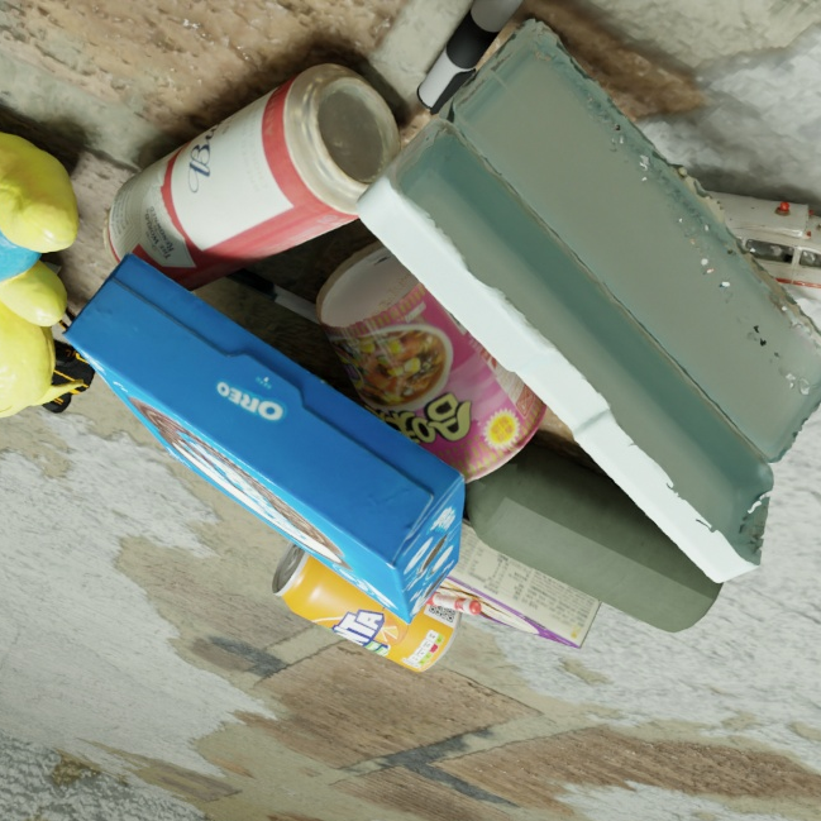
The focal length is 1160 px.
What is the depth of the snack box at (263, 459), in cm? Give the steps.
Endpoints: (83, 307), (455, 563)
Physical size ~ 24.7 cm
Apparent size = sqrt((455 - 83)**2 + (563 - 307)**2) = 452 px
Distance = focal length * physical size / apparent size = 1160 * 24.7 / 452 = 63.4 cm
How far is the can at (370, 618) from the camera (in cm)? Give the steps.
Endpoints: (274, 574), (449, 645)
Physical size ~ 15.3 cm
Apparent size = sqrt((449 - 274)**2 + (645 - 574)**2) = 189 px
Distance = focal length * physical size / apparent size = 1160 * 15.3 / 189 = 93.9 cm
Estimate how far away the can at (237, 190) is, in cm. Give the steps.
Endpoints: (113, 256), (380, 95)
Physical size ~ 15.0 cm
Apparent size = sqrt((380 - 113)**2 + (256 - 95)**2) = 312 px
Distance = focal length * physical size / apparent size = 1160 * 15.0 / 312 = 55.8 cm
